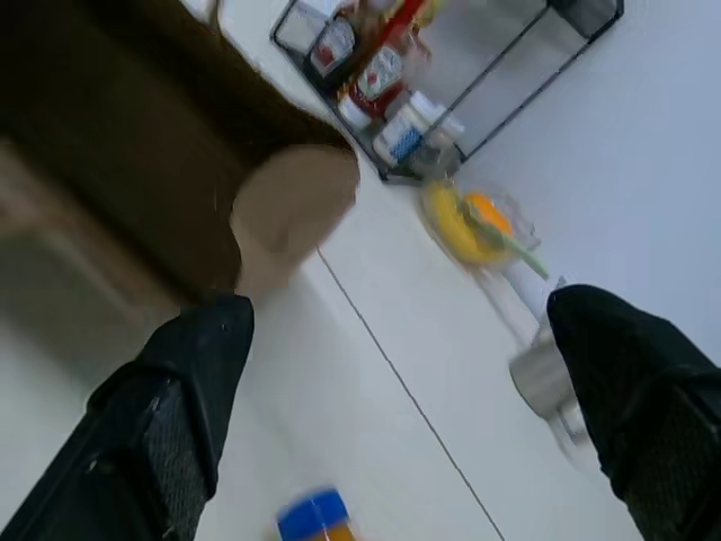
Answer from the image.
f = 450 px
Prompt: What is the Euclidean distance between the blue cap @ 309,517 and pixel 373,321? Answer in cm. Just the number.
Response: 17.2

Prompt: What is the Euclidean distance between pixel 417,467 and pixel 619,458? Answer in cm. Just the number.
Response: 23.0

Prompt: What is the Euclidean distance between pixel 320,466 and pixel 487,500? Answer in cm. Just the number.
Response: 14.6

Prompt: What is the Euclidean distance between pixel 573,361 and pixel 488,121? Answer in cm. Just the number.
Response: 65.3

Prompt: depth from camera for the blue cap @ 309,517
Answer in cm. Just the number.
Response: 19.9

